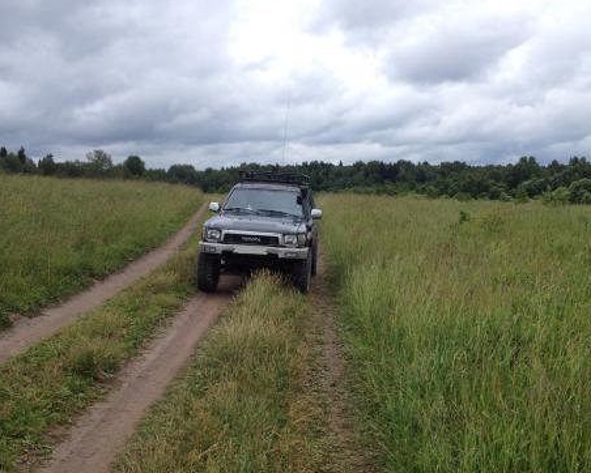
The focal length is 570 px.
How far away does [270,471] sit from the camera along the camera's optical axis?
3.54 meters

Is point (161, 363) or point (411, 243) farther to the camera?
point (411, 243)

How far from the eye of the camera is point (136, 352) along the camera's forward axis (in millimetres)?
6153

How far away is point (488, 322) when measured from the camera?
5.52 metres

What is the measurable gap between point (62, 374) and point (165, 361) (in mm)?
1084

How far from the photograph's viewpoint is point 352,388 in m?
5.24

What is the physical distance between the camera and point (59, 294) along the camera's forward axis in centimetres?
873

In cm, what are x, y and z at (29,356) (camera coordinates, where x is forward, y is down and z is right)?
(572, 122, -271)

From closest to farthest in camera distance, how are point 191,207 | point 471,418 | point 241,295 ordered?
point 471,418, point 241,295, point 191,207

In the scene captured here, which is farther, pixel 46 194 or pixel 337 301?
pixel 46 194

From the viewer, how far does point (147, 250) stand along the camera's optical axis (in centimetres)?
1411

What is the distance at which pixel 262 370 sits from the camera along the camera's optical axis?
5.12 metres

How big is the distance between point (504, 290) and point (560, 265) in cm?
257

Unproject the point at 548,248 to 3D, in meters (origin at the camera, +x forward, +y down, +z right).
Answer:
(10.96, 0.24, 4.85)

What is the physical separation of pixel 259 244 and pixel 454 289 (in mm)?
3461

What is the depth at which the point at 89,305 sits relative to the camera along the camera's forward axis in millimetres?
8354

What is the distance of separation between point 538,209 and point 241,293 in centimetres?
1712

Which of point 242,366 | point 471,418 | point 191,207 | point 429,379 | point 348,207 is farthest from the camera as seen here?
point 191,207

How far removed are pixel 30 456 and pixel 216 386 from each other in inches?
59.8

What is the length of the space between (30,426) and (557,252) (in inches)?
373

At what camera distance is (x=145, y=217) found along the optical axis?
17809 millimetres

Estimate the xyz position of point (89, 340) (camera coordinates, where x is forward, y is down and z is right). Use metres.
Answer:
(6.03, 1.12, -2.21)

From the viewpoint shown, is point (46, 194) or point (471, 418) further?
point (46, 194)
